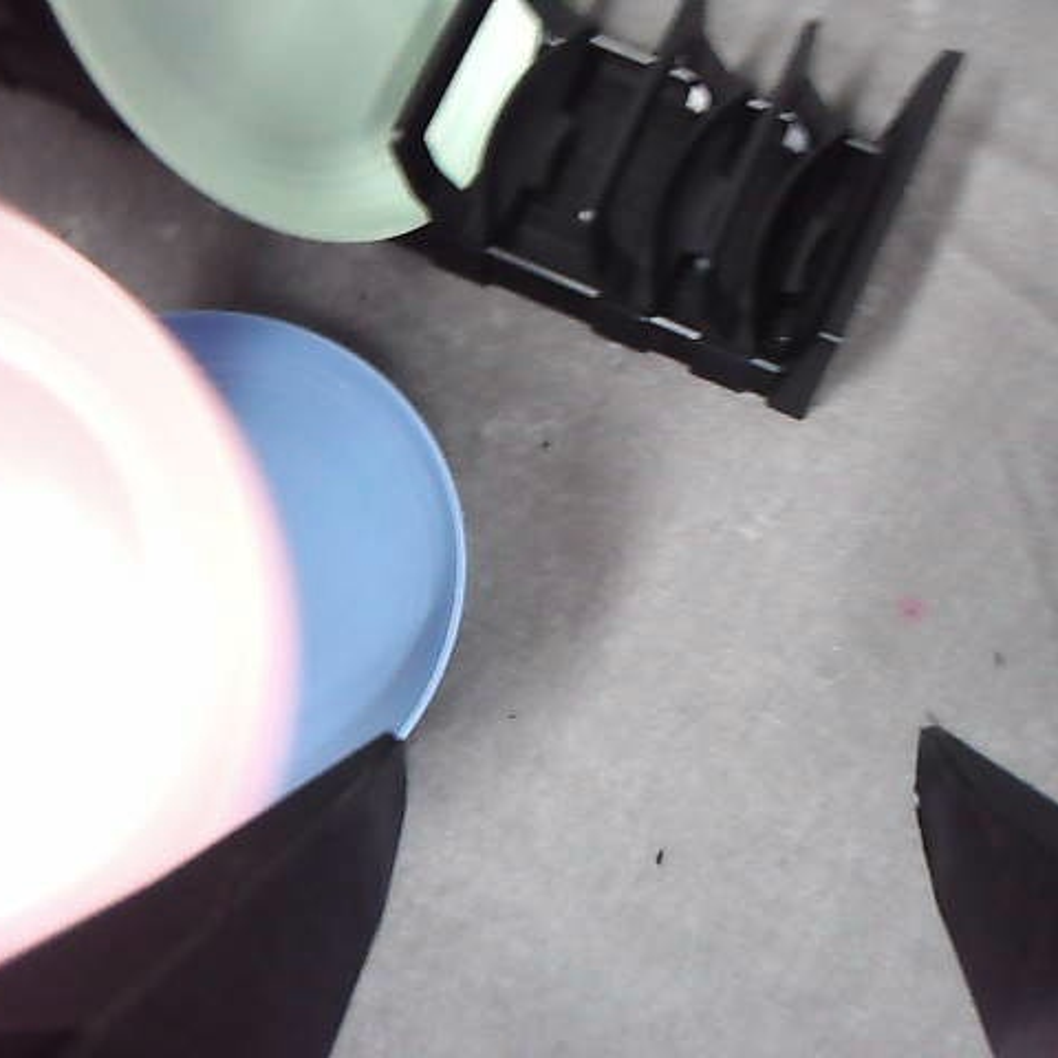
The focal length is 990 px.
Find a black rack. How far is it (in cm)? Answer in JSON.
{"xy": [695, 214], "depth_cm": 39.8}
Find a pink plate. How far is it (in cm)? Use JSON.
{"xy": [117, 622], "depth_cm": 24.3}
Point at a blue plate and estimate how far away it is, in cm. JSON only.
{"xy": [358, 474], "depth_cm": 38.4}
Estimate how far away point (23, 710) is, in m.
0.24
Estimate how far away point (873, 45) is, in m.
0.43
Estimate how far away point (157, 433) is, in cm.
22.7
